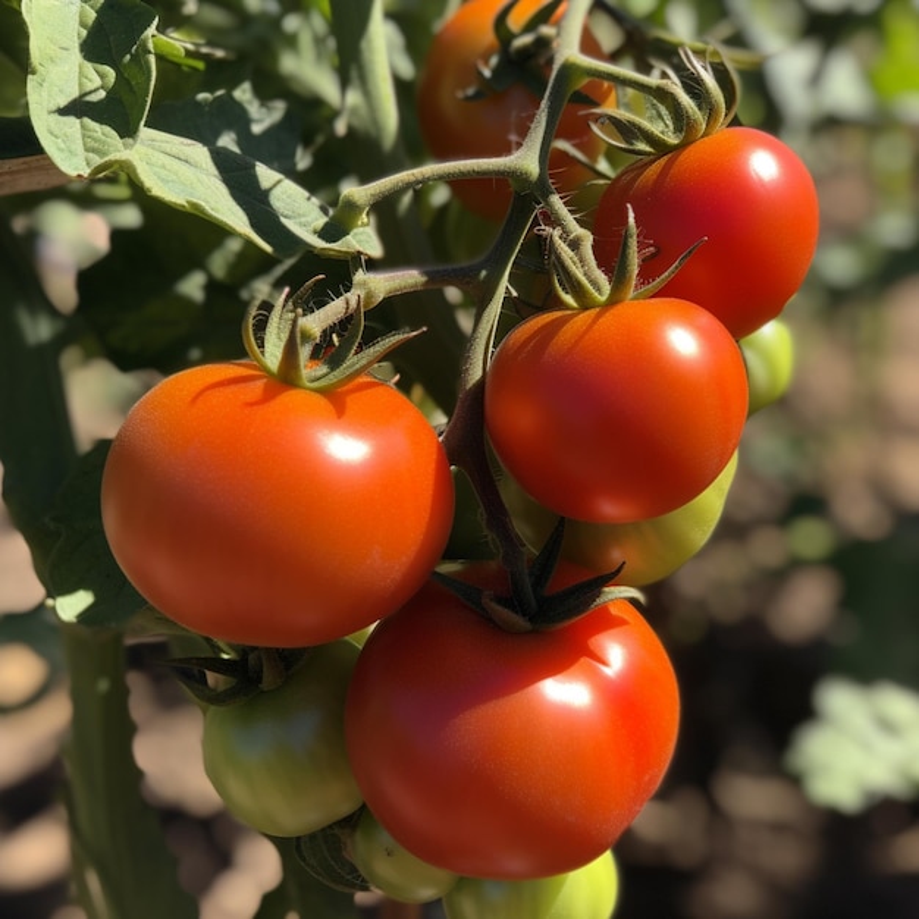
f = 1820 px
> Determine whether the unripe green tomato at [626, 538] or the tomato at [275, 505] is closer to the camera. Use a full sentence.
Of the unripe green tomato at [626, 538] and the tomato at [275, 505], the one in front from the camera's view is the tomato.
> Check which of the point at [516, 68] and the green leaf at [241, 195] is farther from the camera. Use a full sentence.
Checking the point at [516, 68] against the green leaf at [241, 195], the farther from the camera turns out to be the point at [516, 68].
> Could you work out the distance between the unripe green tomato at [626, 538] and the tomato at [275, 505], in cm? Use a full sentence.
The segment joining the unripe green tomato at [626, 538] and the tomato at [275, 505] has a length of 9.5 cm.
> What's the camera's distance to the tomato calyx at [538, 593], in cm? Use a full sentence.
From where the picture was taken, the tomato calyx at [538, 593] is about 36.9 cm away.
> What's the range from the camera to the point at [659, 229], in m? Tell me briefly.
The point at [659, 229] sits 0.374 m from the camera.
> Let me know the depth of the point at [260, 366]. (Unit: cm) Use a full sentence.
The distance between the lens and the point at [260, 366] is 34.8 cm.
